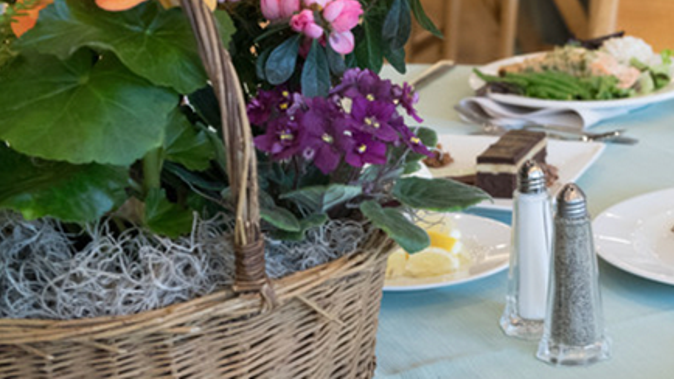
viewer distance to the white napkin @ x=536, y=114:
1.76 m.
